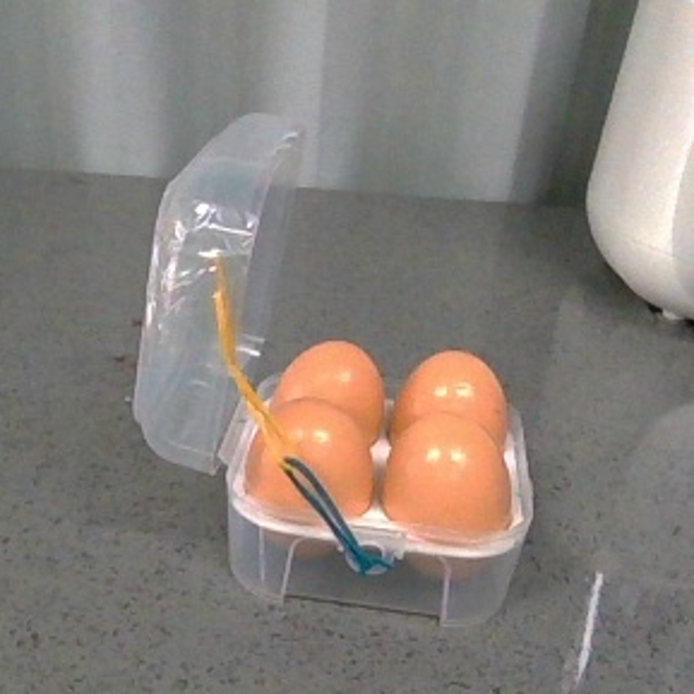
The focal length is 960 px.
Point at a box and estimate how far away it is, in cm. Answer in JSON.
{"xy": [224, 207], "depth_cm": 25.9}
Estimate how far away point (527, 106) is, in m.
0.707
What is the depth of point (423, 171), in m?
0.736
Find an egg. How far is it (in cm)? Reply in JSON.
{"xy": [332, 371], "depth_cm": 33.3}
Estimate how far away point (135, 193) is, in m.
0.714
